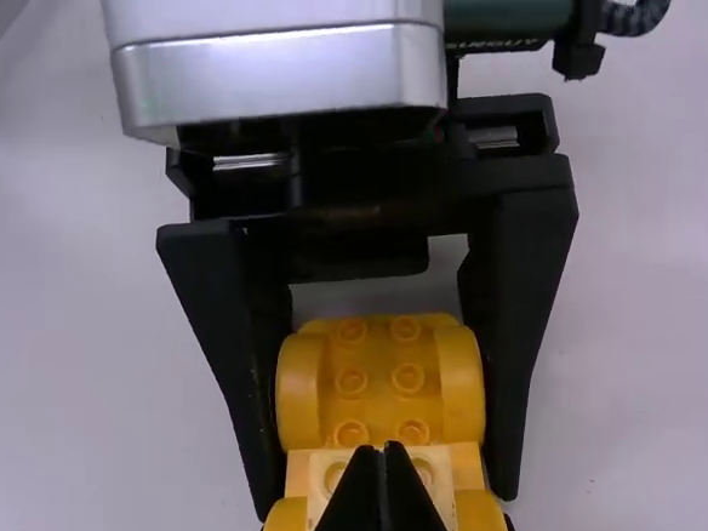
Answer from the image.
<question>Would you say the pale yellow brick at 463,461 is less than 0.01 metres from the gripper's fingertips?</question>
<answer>no</answer>
